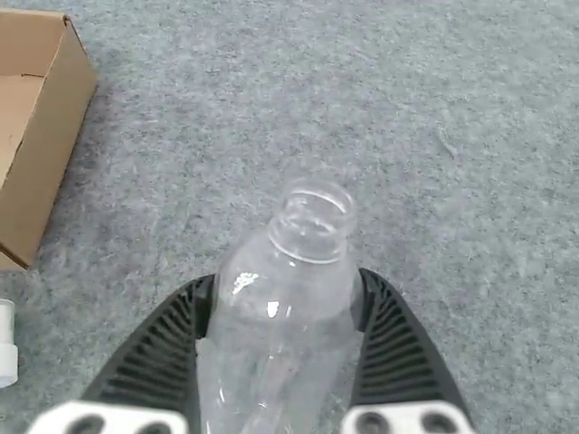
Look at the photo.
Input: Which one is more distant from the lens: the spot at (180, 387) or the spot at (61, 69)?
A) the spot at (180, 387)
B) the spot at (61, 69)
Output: B
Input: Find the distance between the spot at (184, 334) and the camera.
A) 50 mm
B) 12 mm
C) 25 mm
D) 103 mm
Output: D
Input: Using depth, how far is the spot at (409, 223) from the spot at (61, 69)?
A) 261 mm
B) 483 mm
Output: A
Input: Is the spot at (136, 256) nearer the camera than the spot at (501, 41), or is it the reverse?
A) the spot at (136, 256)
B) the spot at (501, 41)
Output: A
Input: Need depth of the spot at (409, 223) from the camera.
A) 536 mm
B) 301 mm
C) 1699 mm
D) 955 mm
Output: B
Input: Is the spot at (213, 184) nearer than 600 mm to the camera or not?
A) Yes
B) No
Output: A
